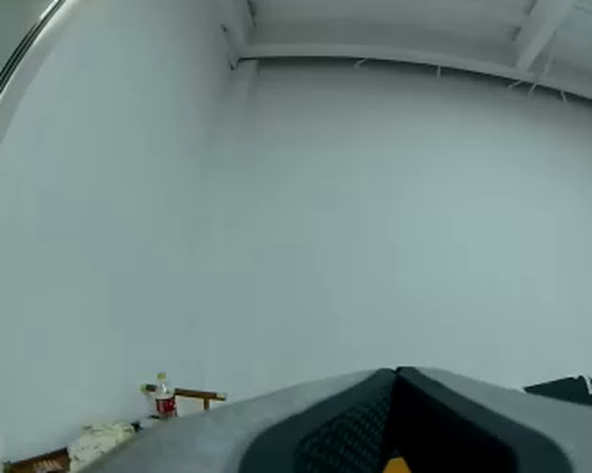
Let me know the depth of the white wall located at <361, 217>.
(a) 4.26 metres
(b) 2.02 metres
(c) 1.39 metres
(d) 2.93 metres

c

Report the depth value at the spot at pixel <441, 47>.
(a) 1.37 metres
(b) 2.82 metres
(c) 0.67 metres

a

Depth reading at the spot at pixel <475, 197>?
(a) 1.28 metres
(b) 0.64 metres

a

Report the depth value at the spot at pixel <484, 185>.
(a) 0.58 metres
(b) 1.28 metres

b

Give me the depth of the spot at pixel <206, 268>.
(a) 0.98 metres
(b) 3.52 metres
(c) 1.50 metres
(d) 2.30 metres

c

